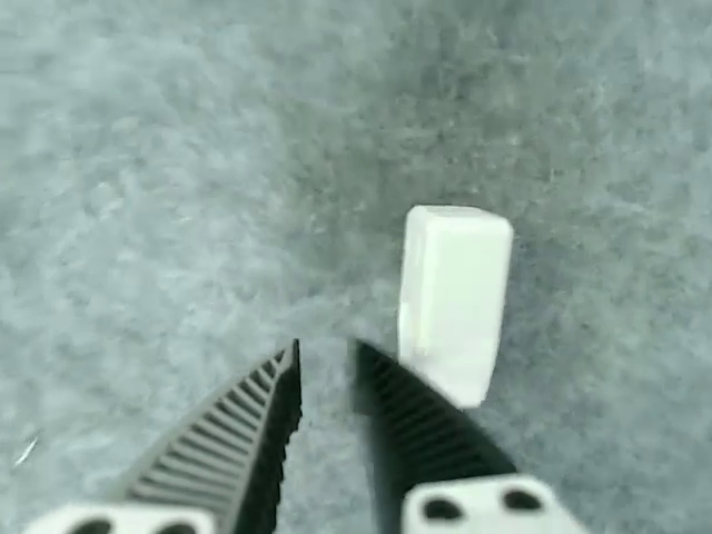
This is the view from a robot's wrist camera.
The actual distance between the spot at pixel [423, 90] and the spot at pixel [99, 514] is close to 12.1 cm.
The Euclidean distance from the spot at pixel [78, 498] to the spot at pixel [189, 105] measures 12.9 cm.
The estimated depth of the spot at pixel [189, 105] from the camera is 13.7 cm.
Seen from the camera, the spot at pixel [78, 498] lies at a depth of 16.2 cm.
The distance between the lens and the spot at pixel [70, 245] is 14.4 cm.
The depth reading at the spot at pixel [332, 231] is 14.6 cm.
